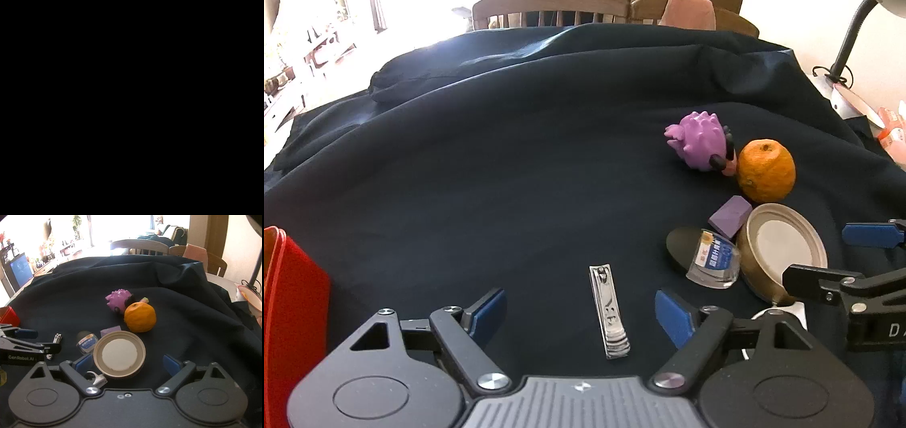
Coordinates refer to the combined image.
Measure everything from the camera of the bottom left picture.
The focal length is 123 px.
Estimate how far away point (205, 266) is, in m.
0.665
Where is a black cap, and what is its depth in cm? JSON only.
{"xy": [83, 334], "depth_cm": 21.2}
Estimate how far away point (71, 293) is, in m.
0.299
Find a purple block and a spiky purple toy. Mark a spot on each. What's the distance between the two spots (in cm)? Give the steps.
Purple block: at (110, 331), depth: about 21.2 cm
Spiky purple toy: at (118, 302), depth: about 22.7 cm
Offset in the image plane: about 5.6 cm
Depth offset = 22.7 - 21.2 = 1.5 cm
Total distance = sqrt(offset in the image plane^2 + depth offset^2) = sqrt(5.6^2 + 1.5^2) = 5.8 cm
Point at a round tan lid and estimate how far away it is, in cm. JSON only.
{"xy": [119, 354], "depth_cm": 17.6}
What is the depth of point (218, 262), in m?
0.591
